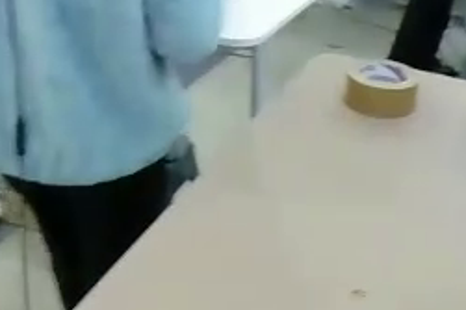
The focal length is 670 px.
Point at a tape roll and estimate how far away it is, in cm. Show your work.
Location: (381, 91)
Edge pixels: (346, 90), (418, 90)
Apparent span = 418 - 346 = 72 px
Real span ≈ 10.6 cm
Depth = focal length * real span / apparent span = 670 * 10.6 / 72 = 98.6 cm
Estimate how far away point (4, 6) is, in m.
0.771
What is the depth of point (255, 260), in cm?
69.3
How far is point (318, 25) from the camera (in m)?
3.837
